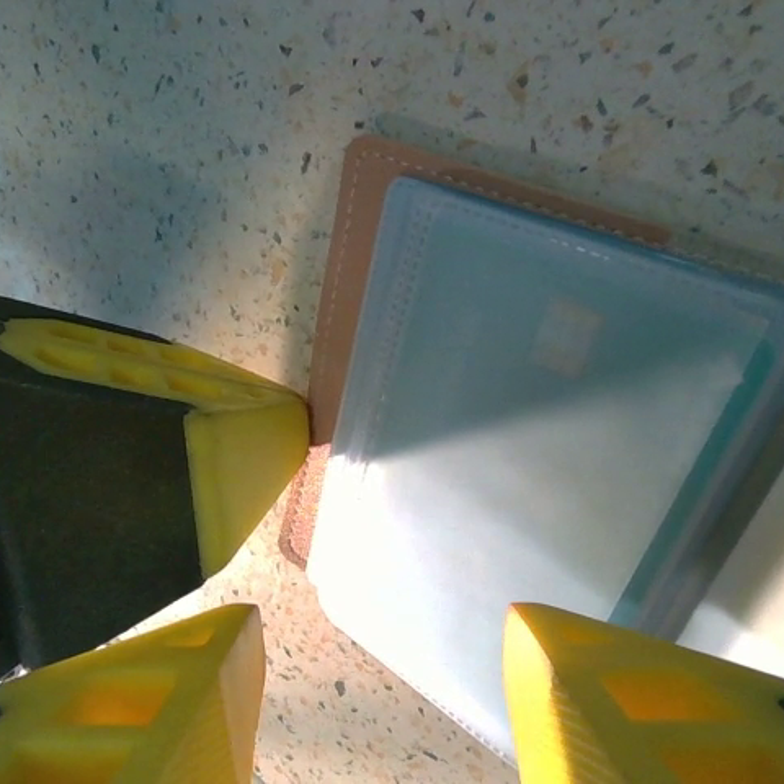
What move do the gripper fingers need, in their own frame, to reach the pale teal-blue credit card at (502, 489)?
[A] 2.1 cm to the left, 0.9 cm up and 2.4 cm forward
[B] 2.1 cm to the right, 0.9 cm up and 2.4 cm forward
B
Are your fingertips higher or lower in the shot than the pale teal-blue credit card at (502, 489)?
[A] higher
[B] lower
B
